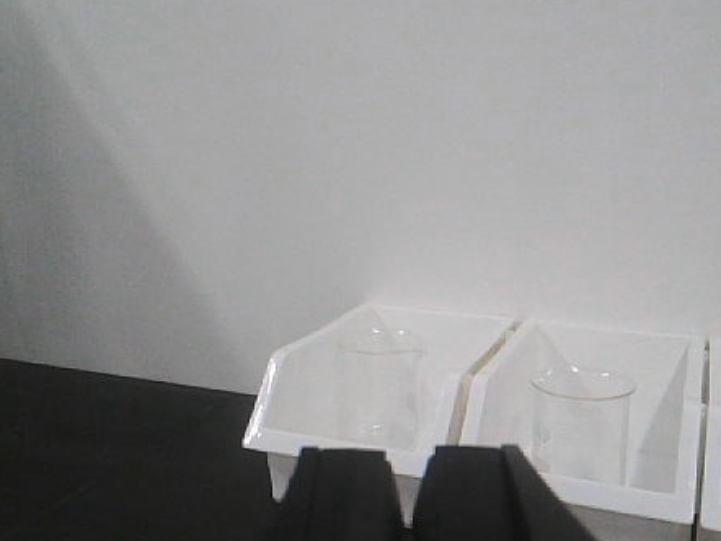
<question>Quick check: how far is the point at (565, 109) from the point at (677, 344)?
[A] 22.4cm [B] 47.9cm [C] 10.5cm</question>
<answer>[A]</answer>
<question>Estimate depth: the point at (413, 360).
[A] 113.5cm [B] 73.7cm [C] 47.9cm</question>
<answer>[B]</answer>
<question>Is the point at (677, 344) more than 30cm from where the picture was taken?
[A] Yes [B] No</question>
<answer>[A]</answer>
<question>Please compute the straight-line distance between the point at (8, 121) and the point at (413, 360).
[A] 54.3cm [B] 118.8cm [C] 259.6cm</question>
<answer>[A]</answer>
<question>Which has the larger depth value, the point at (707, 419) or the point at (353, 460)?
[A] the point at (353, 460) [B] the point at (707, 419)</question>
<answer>[B]</answer>
